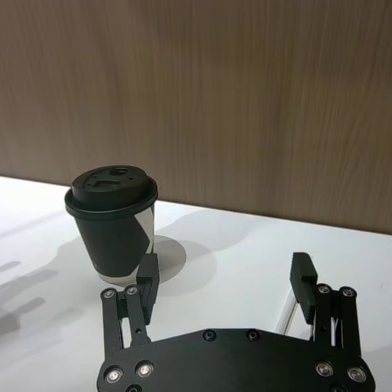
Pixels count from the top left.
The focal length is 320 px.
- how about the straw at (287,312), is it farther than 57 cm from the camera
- no
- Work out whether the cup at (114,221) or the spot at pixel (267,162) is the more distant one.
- The spot at pixel (267,162), I'd say.
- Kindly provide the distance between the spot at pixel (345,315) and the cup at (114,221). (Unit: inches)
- Just about 8.1 in.
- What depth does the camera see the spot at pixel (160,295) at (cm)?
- Roughly 32.0 cm from the viewpoint.
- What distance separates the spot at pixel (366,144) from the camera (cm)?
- Looks like 35.7 cm.
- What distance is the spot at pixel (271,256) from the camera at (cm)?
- Maybe 37.2 cm.
